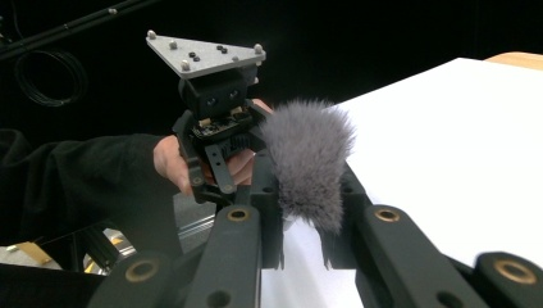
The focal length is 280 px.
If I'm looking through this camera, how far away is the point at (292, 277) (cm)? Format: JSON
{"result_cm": 25.3}
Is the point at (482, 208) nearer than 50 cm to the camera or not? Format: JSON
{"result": true}
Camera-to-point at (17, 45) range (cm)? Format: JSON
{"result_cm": 96.3}
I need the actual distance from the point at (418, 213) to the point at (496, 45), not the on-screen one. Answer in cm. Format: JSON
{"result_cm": 109.4}
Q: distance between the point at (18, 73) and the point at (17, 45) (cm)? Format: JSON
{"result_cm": 10.2}
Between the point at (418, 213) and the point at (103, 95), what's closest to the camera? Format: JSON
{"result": "point at (418, 213)"}
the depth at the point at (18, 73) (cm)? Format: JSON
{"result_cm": 100.5}
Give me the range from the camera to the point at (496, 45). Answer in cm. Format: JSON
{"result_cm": 100.0}
